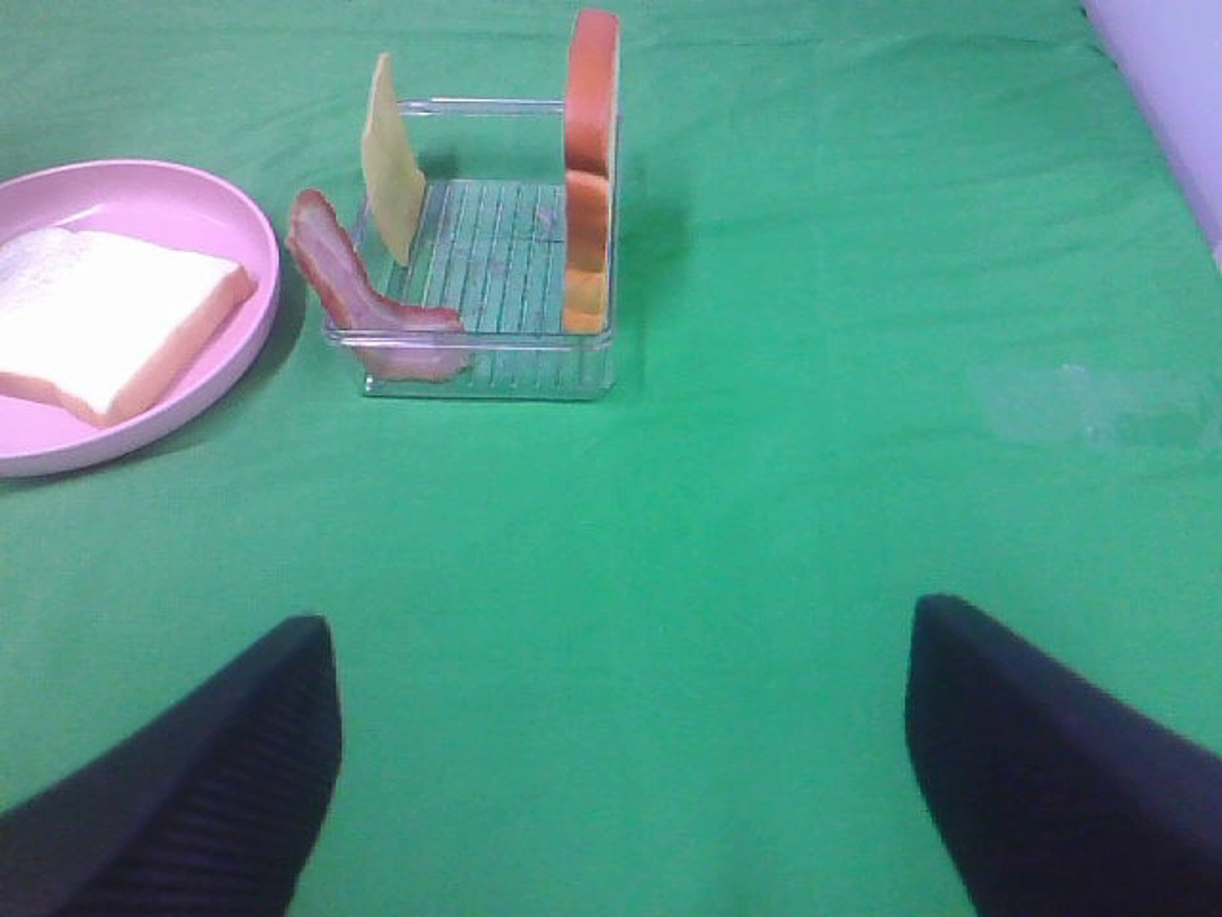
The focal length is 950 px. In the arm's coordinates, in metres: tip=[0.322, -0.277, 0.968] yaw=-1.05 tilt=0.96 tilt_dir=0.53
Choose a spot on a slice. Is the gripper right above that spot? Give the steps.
Slice: pixel (107, 314)
Spot straight below the gripper: below the picture
Gap right in the picture ≈ -0.240 m
Gap up in the picture ≈ 0.269 m
Picture right, in the arm's axes = (cos(yaw), sin(yaw)) = (cos(-1.05), sin(-1.05)) = (0.498, -0.867)
Picture up, in the arm's axes = (-sin(yaw), cos(yaw)) = (0.867, 0.498)
Move = gap right × picture right + gap up × picture up = -0.240 × (0.498, -0.867) + 0.269 × (0.867, 0.498) = (0.114, 0.342) m
Goal = tip + move = (0.322, -0.277) + (0.114, 0.342) = (0.436, 0.065) m
Length of the move = √(0.114² + 0.342²) = 0.360 m
Lined up (within 0.02 m)? 0.360 ≥ 0.02, so no
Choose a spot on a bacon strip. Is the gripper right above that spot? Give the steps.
Bacon strip: pixel (329, 262)
Spot straight below the gripper: below the picture
Gap right in the picture ≈ -0.123 m
Gap up in the picture ≈ 0.266 m
Picture right, in the arm's axes = (cos(yaw), sin(yaw)) = (cos(-1.05), sin(-1.05)) = (0.498, -0.867)
Picture up, in the arm's axes = (-sin(yaw), cos(yaw)) = (0.867, 0.498)
Move = gap right × picture right + gap up × picture up = -0.123 × (0.498, -0.867) + 0.266 × (0.867, 0.498) = (0.169, 0.239) m
Goal = tip + move = (0.322, -0.277) + (0.169, 0.239) = (0.491, -0.038) m
Length of the move = √(0.169² + 0.239²) = 0.293 m
Lined up (within 0.02 m)? 0.293 ≥ 0.02, so no
